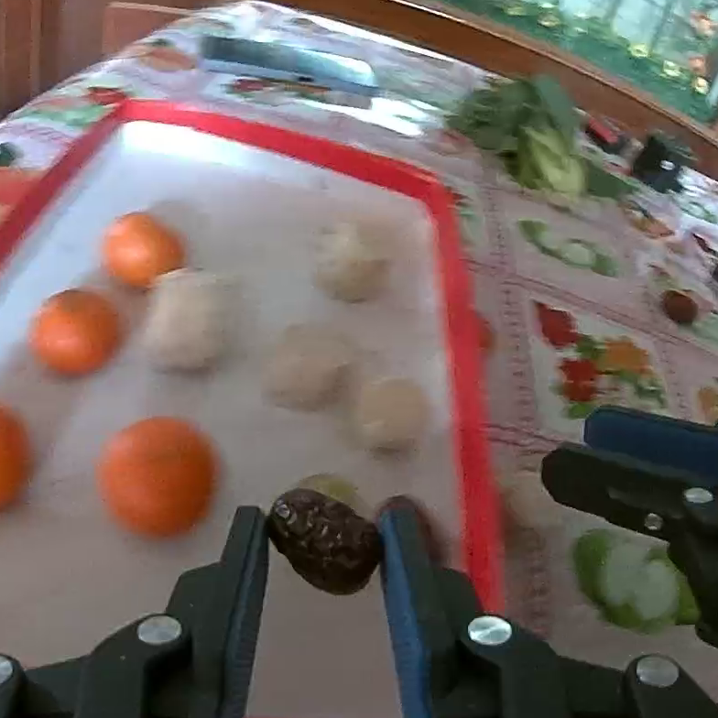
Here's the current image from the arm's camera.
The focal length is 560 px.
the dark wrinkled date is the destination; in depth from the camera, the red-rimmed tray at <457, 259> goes closer
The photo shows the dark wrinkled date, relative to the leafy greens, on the left.
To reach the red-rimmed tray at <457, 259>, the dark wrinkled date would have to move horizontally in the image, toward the right.
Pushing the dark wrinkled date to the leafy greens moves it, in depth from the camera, farther
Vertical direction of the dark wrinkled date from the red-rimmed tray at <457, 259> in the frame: down
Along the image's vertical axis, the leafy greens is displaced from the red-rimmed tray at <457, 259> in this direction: up.
